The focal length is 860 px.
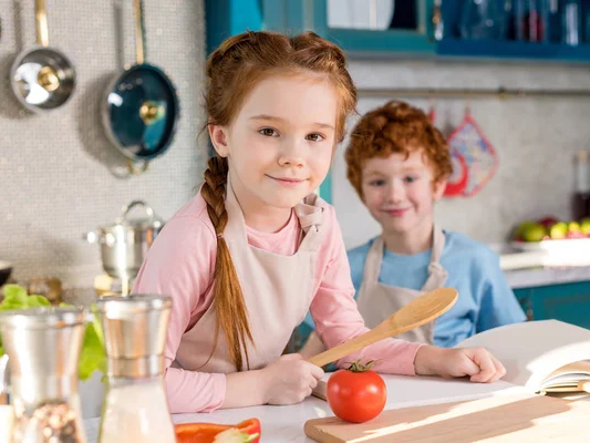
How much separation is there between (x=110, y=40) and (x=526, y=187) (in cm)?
188

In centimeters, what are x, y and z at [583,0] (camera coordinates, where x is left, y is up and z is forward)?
(-123, 94, 369)

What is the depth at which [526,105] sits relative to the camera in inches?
143

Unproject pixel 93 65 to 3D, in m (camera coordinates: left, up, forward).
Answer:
(0.62, 0.48, 2.63)

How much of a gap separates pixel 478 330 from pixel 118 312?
153 centimetres

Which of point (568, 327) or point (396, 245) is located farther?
point (396, 245)

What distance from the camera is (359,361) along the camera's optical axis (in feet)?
3.55

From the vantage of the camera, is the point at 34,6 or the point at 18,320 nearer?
the point at 18,320

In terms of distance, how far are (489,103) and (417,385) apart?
249cm

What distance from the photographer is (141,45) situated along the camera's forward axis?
265cm

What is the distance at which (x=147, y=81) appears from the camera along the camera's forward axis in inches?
104

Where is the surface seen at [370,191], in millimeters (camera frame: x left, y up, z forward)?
(-182, 74, 2088)

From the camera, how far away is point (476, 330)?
2.01m

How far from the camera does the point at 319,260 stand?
1375 mm

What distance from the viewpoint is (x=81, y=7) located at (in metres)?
2.59

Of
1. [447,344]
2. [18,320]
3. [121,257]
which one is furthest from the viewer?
[121,257]

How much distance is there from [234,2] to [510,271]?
123cm

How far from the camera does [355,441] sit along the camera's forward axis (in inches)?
37.2

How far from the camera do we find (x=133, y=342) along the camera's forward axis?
619 mm

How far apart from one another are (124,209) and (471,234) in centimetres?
158

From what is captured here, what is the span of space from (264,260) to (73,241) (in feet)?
4.85

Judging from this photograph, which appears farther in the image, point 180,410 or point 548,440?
point 180,410

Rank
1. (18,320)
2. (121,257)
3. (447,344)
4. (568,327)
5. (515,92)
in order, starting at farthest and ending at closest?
(515,92)
(121,257)
(447,344)
(568,327)
(18,320)
